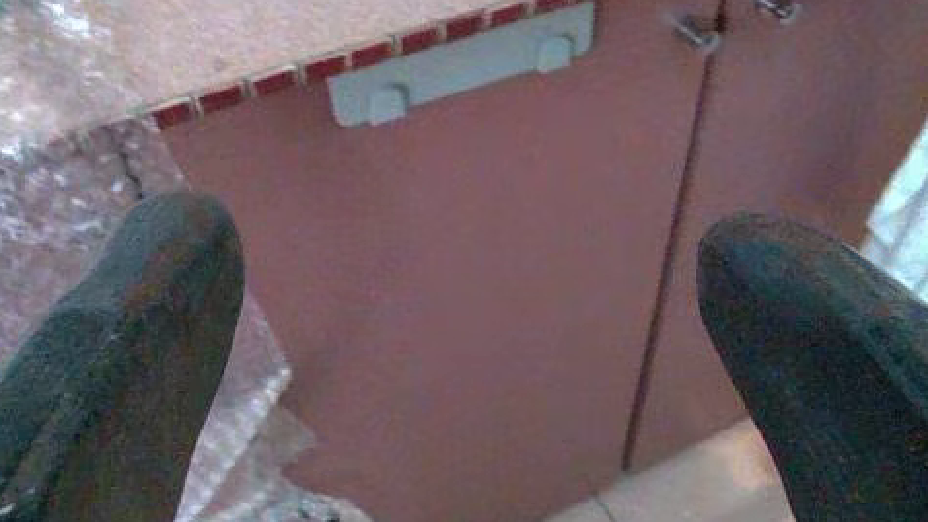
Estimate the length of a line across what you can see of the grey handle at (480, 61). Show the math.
Physical span ~ 14.9 cm
Endpoints: (330, 108), (594, 27)
Span in the image = sqrt((594 - 330)**2 + (108 - 27)**2) = 276 px
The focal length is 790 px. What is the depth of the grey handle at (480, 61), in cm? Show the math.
Distance = focal length * physical span / span in the image = 790 * 14.9 / 276 = 42.6 cm
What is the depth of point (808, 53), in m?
0.517
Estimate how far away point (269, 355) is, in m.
0.407
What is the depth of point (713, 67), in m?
0.488
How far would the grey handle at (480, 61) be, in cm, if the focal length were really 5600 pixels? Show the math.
Distance = focal length * physical span / span in the image = 5600 * 14.9 / 276 = 302.3 cm
